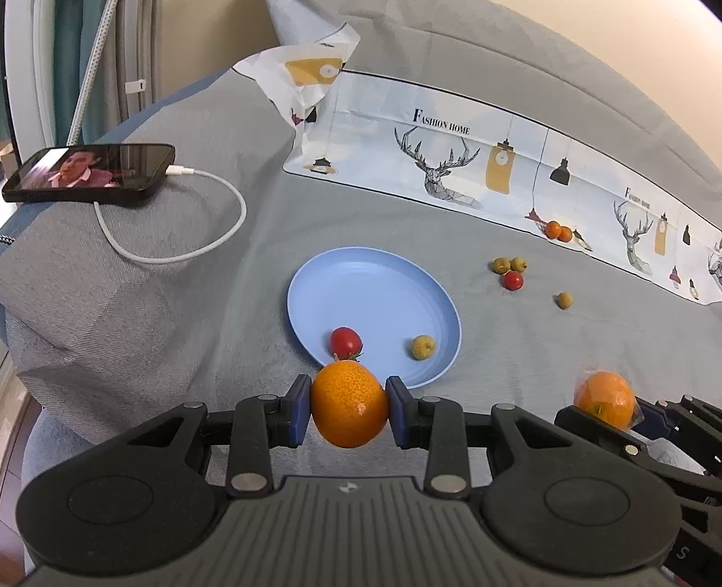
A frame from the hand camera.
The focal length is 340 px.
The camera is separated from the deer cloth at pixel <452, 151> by 26.3 inches.
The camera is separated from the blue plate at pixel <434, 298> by 16.2 inches.
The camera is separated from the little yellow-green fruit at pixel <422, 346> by 13.7 inches.
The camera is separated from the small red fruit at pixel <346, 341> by 12.8 inches.
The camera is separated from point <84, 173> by 7.3 inches.
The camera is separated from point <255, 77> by 17.0 inches.
